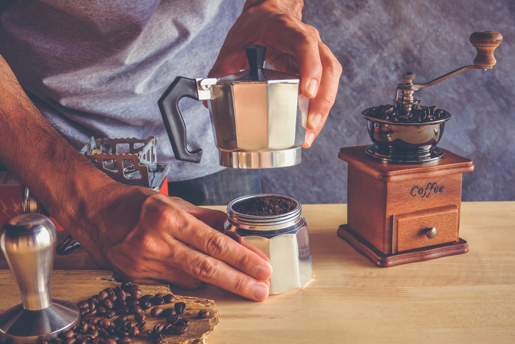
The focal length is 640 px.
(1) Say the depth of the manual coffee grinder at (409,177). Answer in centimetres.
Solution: 59.9cm.
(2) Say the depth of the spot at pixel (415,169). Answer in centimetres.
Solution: 59.9cm.
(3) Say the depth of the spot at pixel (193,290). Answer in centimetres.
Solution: 56.3cm.
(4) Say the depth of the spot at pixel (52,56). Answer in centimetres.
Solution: 73.5cm.
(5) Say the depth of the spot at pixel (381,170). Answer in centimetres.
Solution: 59.2cm.
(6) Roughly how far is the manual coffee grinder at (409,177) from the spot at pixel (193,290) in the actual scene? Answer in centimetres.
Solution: 22.6cm.
